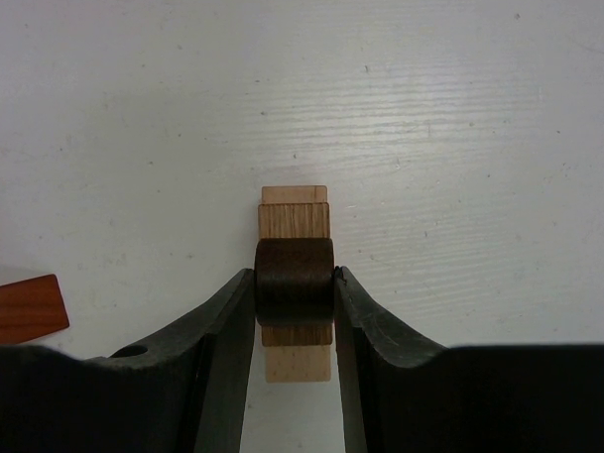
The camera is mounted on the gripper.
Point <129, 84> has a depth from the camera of 20.7 cm.
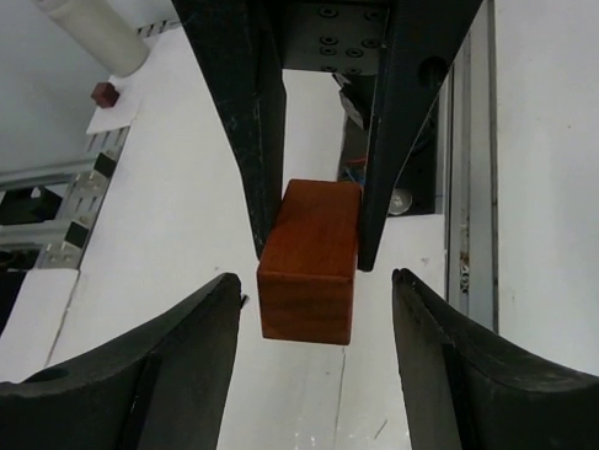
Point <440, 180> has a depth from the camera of 48.3 cm.
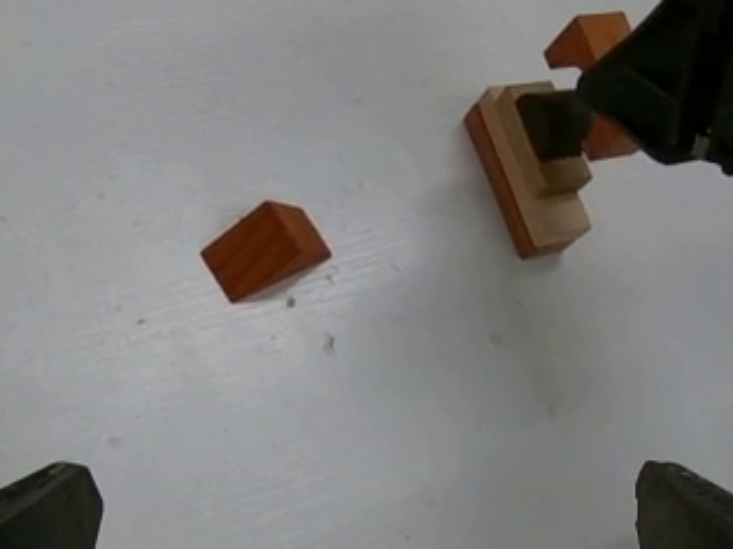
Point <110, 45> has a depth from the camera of 45.9 cm.
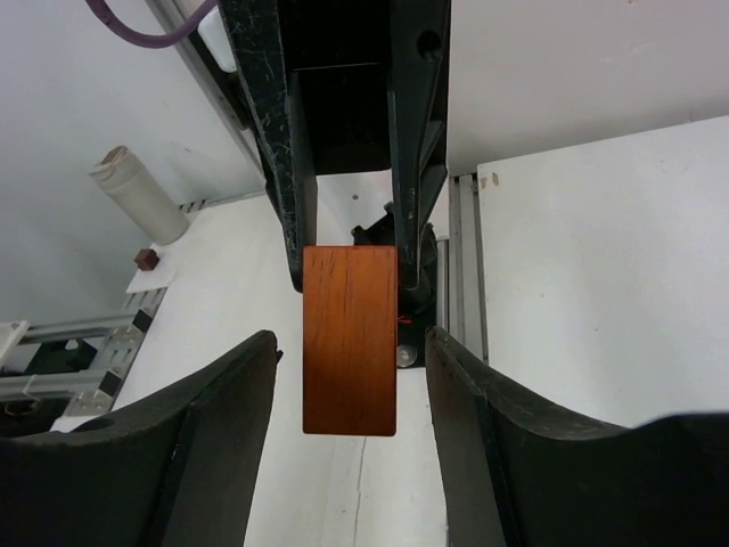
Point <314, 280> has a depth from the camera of 14.5 cm.
